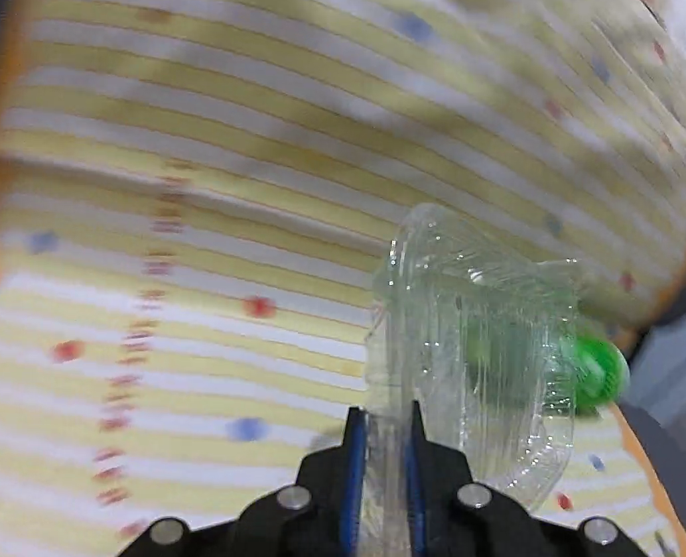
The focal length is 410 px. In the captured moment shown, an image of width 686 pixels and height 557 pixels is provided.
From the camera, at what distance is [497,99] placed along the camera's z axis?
22.0 cm

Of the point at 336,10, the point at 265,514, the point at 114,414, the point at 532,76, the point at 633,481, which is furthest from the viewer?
the point at 633,481

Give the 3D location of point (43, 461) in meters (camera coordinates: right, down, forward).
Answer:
(-0.138, 0.076, 0.133)

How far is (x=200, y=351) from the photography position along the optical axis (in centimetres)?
22.0

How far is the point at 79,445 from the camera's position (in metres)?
0.15

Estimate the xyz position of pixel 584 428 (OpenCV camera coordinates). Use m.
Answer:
(0.215, 0.131, 0.302)

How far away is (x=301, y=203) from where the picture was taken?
0.26 metres

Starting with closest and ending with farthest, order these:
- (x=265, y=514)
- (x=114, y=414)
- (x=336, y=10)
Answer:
(x=265, y=514) < (x=114, y=414) < (x=336, y=10)

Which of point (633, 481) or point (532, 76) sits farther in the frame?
point (633, 481)

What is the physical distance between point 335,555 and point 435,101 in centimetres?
22.8

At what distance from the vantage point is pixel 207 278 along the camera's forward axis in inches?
10.46

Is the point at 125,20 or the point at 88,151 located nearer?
the point at 125,20

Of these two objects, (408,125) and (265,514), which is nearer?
(265,514)

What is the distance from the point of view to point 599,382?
286 mm

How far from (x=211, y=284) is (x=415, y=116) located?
16.8 centimetres

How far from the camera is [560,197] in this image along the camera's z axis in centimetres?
25.9

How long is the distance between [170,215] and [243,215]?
0.05 metres

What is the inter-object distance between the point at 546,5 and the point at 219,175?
233 mm

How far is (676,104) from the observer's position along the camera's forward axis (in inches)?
9.71

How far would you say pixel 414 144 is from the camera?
0.23 m

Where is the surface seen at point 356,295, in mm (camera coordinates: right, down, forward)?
(10, 12, 294)

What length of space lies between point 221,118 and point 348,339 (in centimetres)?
16.6

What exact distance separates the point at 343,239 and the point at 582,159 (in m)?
0.18
